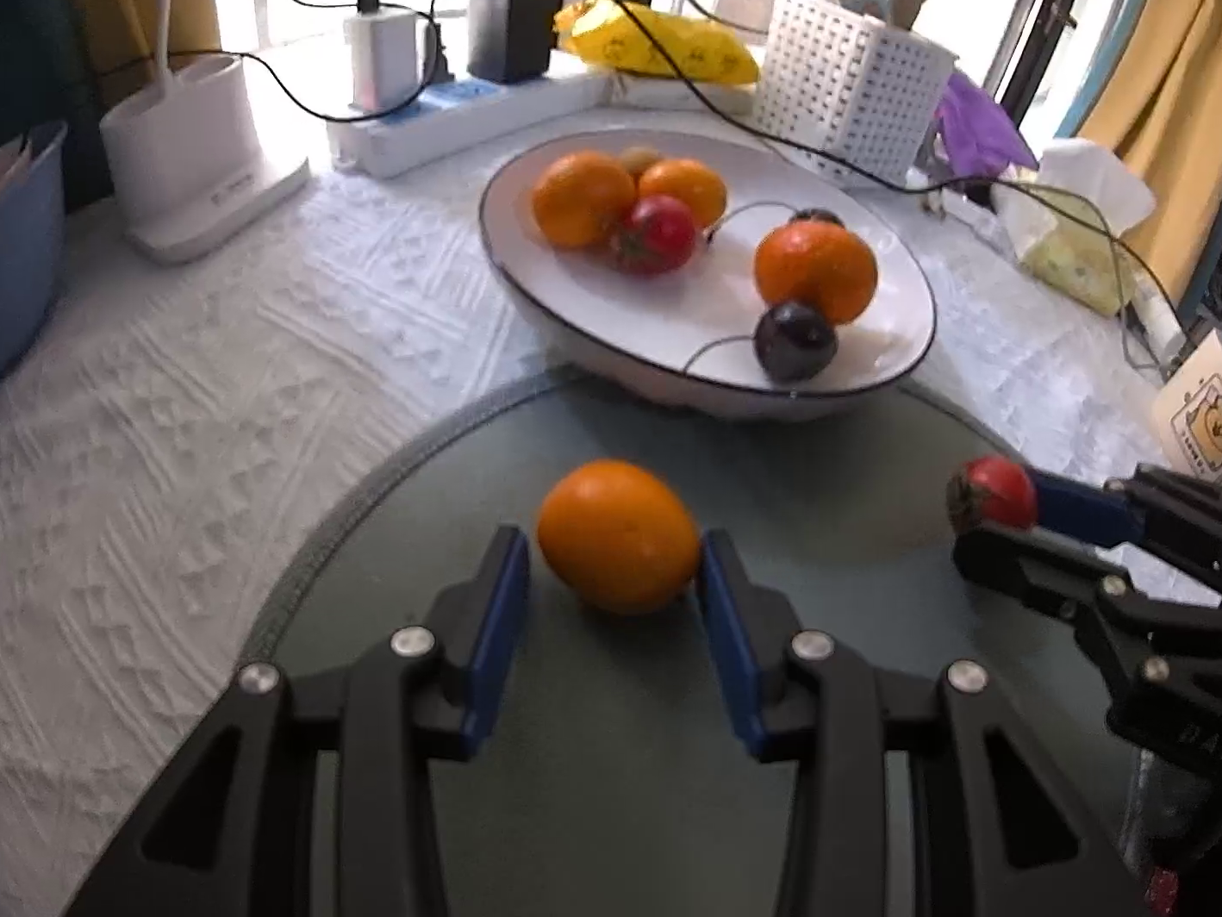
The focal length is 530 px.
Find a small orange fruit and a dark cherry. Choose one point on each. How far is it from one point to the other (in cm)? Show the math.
Small orange fruit: pixel (618, 536), depth ≈ 10.5 cm
Dark cherry: pixel (794, 341), depth ≈ 14.9 cm
Difference in the image plane ≈ 7.1 cm
Depth difference = 14.9 − 10.5 = 4.4 cm
Total distance = √(difference in the image plane² + depth difference²) = √(7.1² + 4.4²) = 8.4 cm
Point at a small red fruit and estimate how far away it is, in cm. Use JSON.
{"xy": [656, 237], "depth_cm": 17.7}
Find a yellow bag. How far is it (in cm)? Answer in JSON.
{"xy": [594, 30], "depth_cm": 27.5}
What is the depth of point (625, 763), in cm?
10.1
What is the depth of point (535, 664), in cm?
11.3
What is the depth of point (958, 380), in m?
0.198
